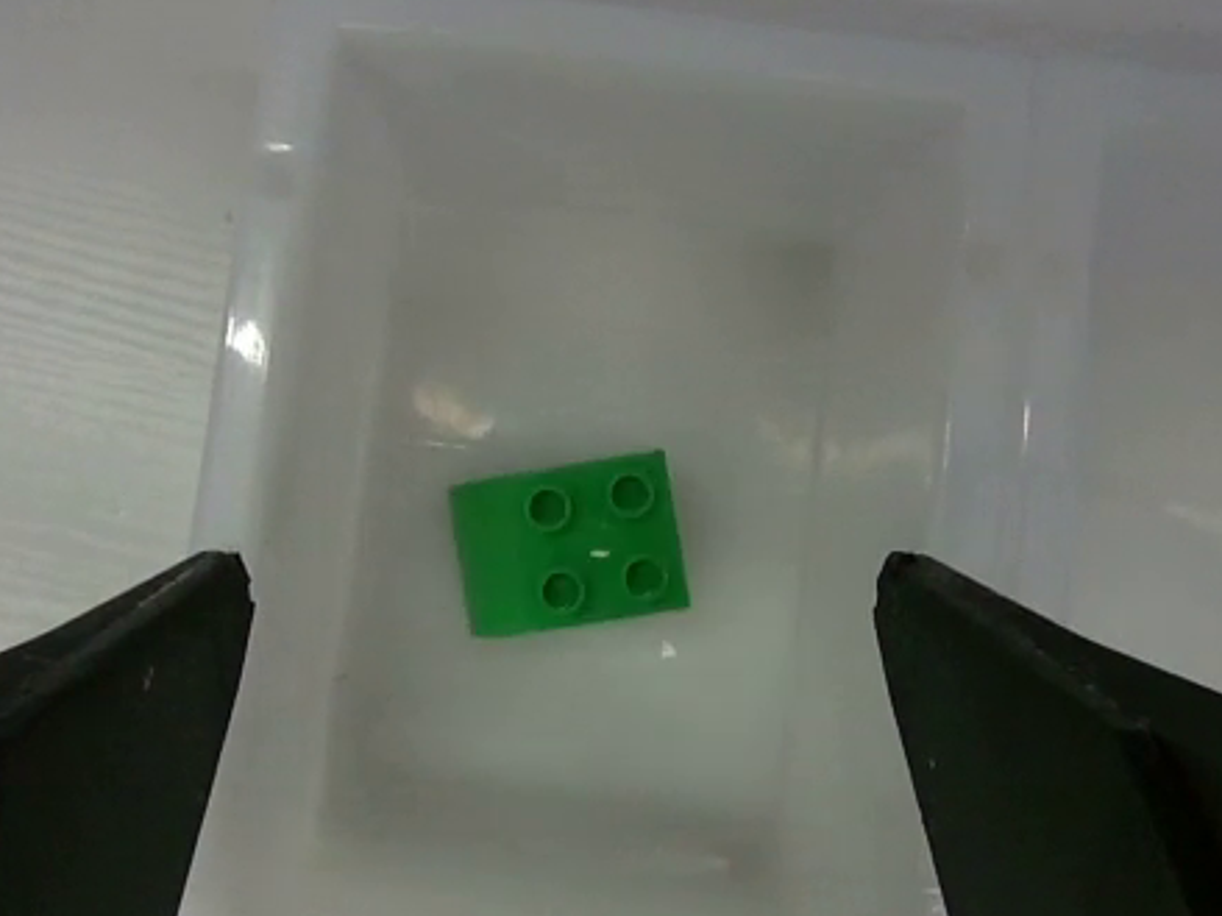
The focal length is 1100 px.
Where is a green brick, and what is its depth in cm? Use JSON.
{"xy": [569, 547], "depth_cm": 21.7}
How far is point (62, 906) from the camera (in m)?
0.10
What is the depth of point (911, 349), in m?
0.19
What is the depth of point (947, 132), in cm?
17.4
